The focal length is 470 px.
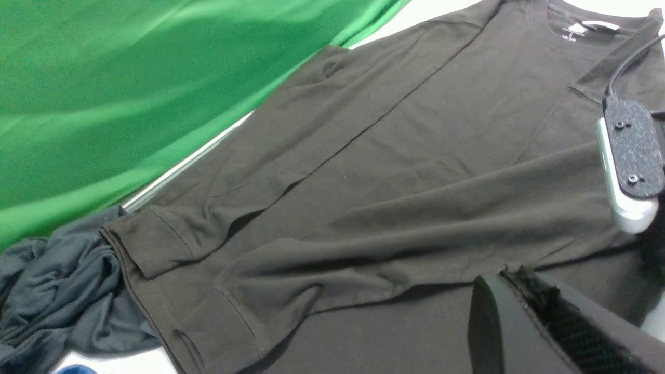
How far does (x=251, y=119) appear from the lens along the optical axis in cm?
64.9

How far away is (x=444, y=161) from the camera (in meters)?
0.54

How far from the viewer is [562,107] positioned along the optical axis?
549 millimetres

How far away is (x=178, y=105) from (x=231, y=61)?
0.09 m

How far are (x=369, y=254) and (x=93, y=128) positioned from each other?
34.6 cm

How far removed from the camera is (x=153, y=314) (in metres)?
0.48

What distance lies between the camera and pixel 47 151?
1.699 ft

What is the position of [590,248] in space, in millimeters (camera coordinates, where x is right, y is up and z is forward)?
(233, -50, 429)

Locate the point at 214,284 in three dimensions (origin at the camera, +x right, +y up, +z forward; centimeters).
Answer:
(-12.5, -9.6, 49.0)

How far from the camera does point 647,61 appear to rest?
22.25 inches

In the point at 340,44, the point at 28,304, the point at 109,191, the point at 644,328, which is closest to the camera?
the point at 644,328

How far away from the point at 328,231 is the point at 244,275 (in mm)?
100

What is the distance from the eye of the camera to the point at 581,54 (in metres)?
0.60

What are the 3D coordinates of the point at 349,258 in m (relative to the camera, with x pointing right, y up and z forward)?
(0.016, -0.067, 0.477)

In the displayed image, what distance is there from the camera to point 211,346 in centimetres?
44.5

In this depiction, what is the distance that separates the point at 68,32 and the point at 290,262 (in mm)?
327

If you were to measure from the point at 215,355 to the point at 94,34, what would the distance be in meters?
0.35

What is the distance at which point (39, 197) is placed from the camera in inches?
20.99

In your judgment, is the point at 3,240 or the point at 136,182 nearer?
the point at 3,240

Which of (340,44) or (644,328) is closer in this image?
(644,328)

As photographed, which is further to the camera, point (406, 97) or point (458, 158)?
point (406, 97)

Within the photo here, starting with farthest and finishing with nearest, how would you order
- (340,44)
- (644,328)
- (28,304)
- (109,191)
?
(340,44) > (109,191) > (28,304) > (644,328)

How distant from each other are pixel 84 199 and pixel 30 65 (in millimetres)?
164
